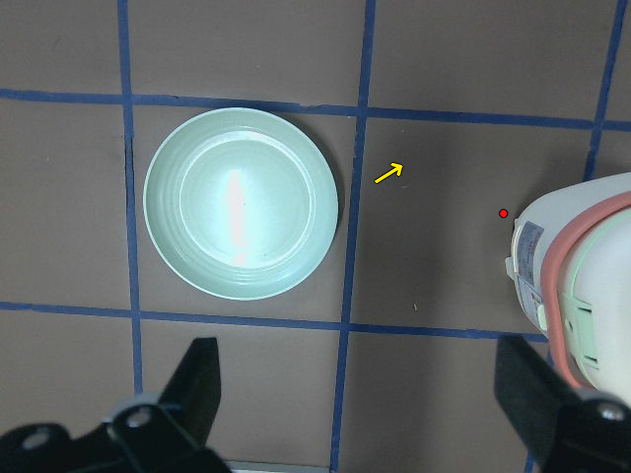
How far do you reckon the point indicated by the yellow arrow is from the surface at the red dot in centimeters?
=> 12.1
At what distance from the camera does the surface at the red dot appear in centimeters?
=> 48.7
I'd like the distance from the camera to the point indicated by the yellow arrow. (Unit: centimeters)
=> 48.2
